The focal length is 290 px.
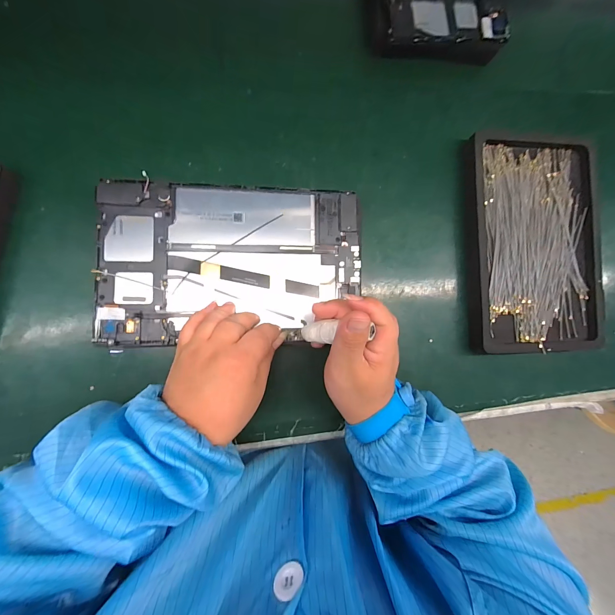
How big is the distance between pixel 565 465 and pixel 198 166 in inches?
66.60

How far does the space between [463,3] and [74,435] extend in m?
0.557

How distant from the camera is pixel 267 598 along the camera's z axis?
17.2cm

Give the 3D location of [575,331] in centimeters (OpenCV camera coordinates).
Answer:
(32.0, 2.9, 33.2)

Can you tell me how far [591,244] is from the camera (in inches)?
13.05

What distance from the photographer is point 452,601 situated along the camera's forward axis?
16.5 centimetres

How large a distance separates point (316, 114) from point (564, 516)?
6.016ft

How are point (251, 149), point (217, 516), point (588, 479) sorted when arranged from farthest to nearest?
point (588, 479), point (251, 149), point (217, 516)

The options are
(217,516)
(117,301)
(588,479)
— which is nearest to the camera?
(217,516)

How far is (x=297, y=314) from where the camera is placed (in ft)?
0.911

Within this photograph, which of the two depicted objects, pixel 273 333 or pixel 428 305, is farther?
pixel 428 305

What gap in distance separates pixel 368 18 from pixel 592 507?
194.1cm

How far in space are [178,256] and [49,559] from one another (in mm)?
218

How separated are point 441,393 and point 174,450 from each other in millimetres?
272

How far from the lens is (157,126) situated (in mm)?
298

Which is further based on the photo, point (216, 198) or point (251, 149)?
point (251, 149)

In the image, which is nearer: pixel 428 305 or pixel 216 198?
pixel 216 198

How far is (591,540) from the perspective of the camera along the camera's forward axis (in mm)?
1221

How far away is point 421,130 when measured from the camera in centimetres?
32.9

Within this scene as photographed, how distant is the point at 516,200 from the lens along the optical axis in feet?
1.057

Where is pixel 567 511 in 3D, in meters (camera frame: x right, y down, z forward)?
(1.140, 0.896, 1.210)

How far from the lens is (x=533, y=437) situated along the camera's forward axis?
1.184 metres

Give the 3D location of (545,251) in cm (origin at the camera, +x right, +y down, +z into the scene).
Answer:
(27.5, -6.4, 32.4)
